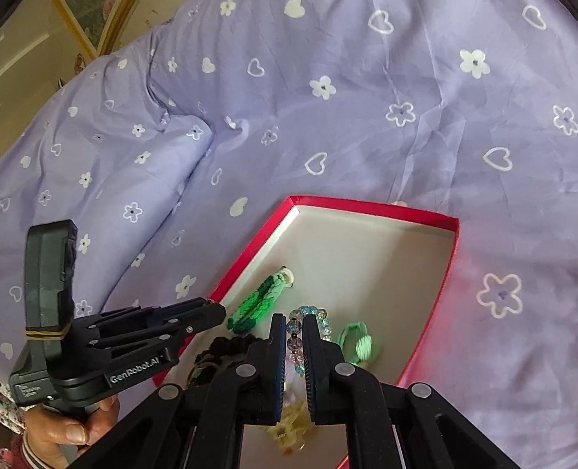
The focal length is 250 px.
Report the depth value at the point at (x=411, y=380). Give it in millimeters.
Around 138 millimeters.

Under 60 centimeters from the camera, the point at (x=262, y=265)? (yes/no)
Yes

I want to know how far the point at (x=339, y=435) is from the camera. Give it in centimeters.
The depth is 13.3 centimeters.

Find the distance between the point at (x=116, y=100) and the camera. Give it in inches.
It's 22.2 inches away.

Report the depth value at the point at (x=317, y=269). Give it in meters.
Looks like 0.254 meters.

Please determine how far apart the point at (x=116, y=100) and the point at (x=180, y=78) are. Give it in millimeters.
About 273 millimeters, straight-line.

